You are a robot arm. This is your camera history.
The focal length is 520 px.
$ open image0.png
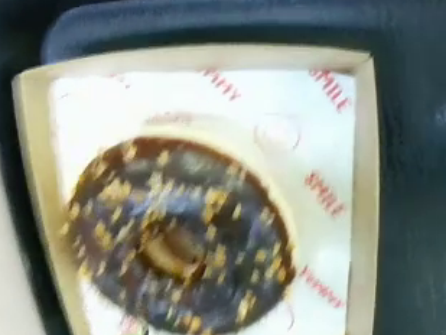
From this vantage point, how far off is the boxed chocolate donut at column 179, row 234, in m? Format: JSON {"answer_m": 0.191}
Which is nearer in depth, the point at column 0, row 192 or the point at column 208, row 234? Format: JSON {"answer": "point at column 208, row 234"}
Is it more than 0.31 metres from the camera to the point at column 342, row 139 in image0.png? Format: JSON {"answer": false}
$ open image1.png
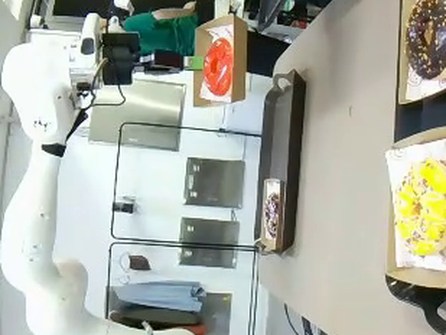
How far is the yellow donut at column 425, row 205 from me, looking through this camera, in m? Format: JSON {"answer_m": 0.455}
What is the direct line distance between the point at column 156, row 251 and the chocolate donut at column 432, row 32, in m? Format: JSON {"answer_m": 4.162}
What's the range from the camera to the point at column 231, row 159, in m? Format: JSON {"answer_m": 4.678}
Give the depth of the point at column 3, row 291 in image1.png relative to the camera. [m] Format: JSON {"answer_m": 4.196}
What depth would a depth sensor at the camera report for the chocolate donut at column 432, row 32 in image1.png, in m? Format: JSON {"answer_m": 0.474}
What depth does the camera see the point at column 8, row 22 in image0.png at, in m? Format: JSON {"answer_m": 0.201}
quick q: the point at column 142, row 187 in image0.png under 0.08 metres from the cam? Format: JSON {"answer": false}
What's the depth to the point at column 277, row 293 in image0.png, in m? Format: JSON {"answer_m": 0.192}
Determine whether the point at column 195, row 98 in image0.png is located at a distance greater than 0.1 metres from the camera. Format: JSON {"answer": true}
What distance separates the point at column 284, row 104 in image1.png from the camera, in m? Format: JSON {"answer_m": 1.167}
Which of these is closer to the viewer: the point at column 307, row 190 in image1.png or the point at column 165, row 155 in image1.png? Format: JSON {"answer": "point at column 307, row 190 in image1.png"}
